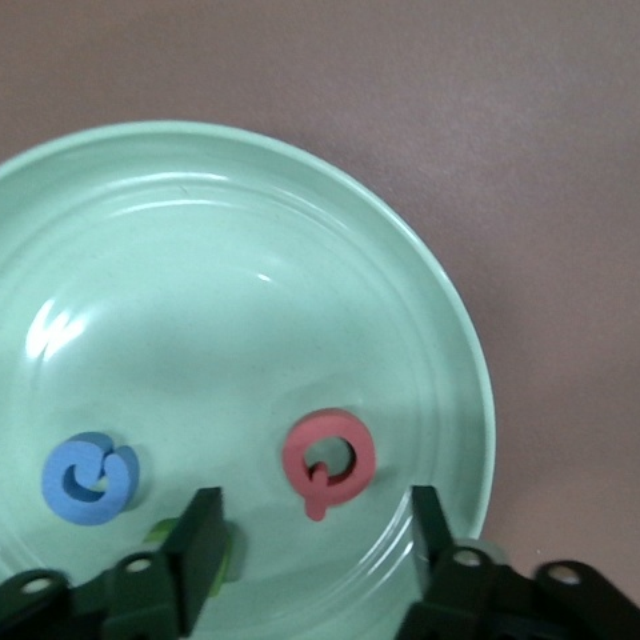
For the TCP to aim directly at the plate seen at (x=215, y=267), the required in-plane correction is 3.5 cm to the left and 7.7 cm up.
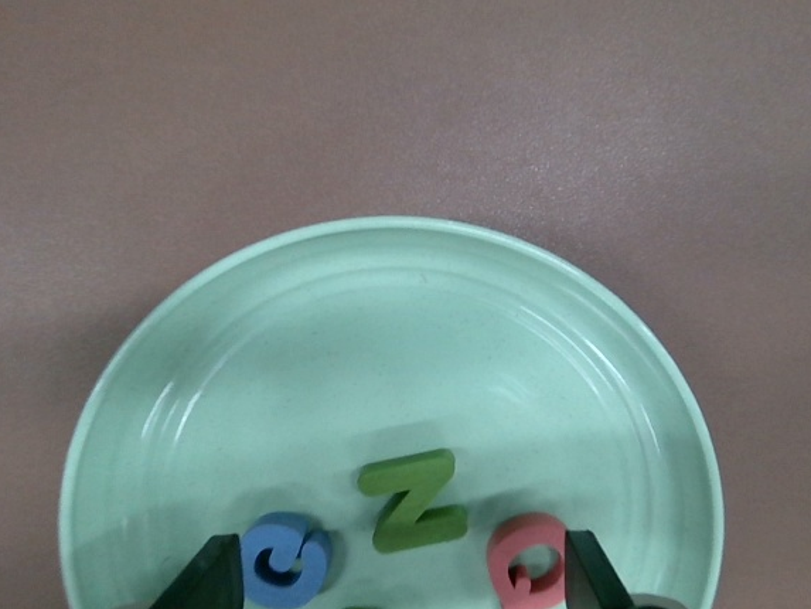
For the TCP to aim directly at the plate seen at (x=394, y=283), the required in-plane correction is 0.3 cm to the left and 7.7 cm up.
